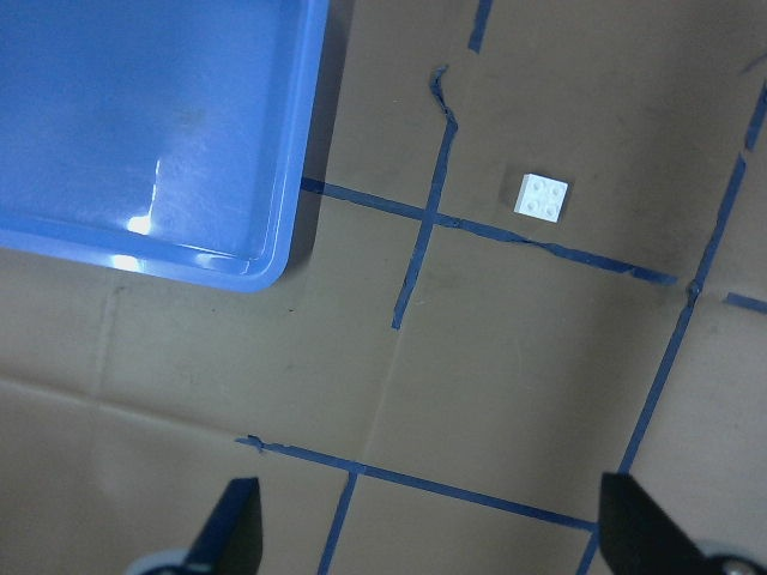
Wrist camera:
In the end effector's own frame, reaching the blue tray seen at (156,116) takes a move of 7.8 inches left, 6.5 inches up and 11.9 inches forward.
